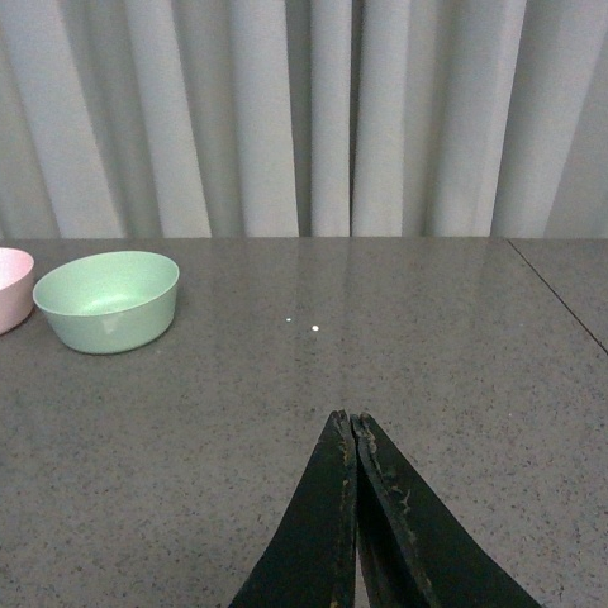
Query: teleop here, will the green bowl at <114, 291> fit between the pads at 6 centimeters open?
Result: Nope
